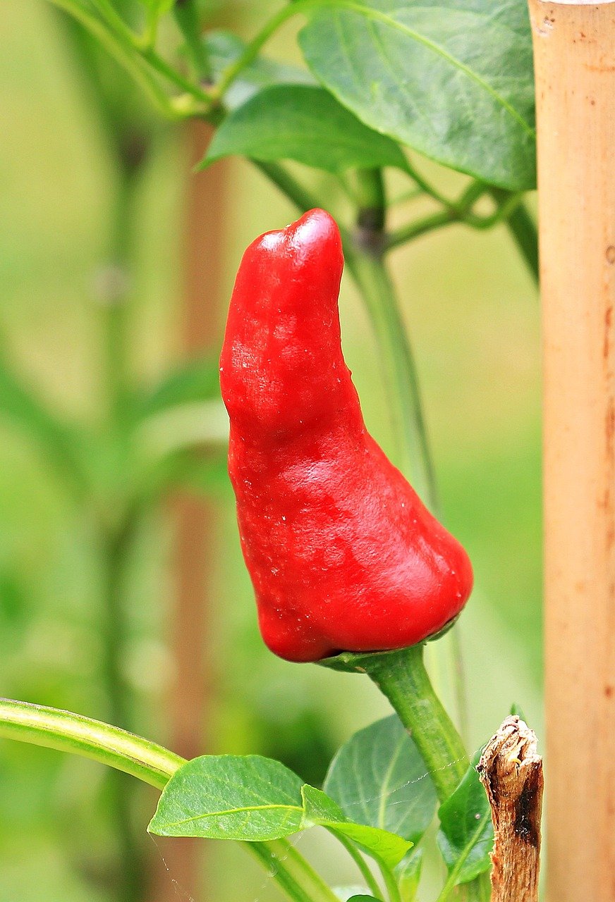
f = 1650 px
Operator: Check whether the distance from the camera to the red pepper located at (321,469) is below 0.37 m.
Robot: Yep.
Operator: How much distance lies between the red pepper located at (321,469) and the green leaf located at (302,132), point to point (m)? No need to be exact. Number only.
Robot: 0.07
Operator: Does the green leaf located at (302,132) lie beyond 0.1 m of the camera?
Robot: Yep.
Operator: What's the range from the camera to the point at (599,7) (m)? No need to be exact. Number only.
Robot: 0.22
Operator: How far away does the point at (261,570) sit from the point where this was shot (m)? No need to be exact. Number only.
Robot: 0.23
Operator: From this vantage point, how far off is the point at (441,5) (m)? No need to be exact. Number only.
Robot: 0.25
Operator: The point at (376,631) is how far from the camera (m)? No need to be exact. Number only.
Robot: 0.22
